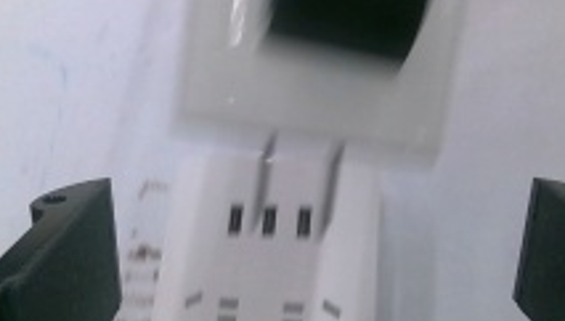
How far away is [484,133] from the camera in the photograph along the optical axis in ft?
0.857

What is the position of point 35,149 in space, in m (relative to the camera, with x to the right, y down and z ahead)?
(-0.127, -0.005, 0.295)

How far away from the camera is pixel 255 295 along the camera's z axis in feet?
0.710

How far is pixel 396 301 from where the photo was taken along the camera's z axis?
23.5cm

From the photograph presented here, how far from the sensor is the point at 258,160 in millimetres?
241

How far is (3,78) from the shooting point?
31.9cm

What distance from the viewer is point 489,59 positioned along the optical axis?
277 millimetres

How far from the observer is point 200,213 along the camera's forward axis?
9.23 inches

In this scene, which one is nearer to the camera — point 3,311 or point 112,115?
point 3,311

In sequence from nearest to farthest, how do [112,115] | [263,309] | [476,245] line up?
[263,309] → [476,245] → [112,115]

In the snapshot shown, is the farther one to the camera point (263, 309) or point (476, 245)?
point (476, 245)

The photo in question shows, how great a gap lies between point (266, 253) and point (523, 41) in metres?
0.161

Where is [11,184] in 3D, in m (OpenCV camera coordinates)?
(-0.138, 0.012, 0.289)

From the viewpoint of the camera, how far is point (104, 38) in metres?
0.320

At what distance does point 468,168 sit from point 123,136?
166 mm

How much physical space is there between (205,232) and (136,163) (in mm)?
72

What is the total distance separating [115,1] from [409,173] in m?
0.192

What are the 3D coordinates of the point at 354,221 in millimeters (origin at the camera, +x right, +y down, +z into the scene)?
(28, 24, 223)

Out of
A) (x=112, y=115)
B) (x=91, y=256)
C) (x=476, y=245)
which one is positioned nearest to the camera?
(x=91, y=256)

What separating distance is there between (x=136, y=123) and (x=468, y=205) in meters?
0.164

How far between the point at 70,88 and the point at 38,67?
0.026 meters

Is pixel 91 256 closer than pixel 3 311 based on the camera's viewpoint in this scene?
No

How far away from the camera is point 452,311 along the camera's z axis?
0.755ft
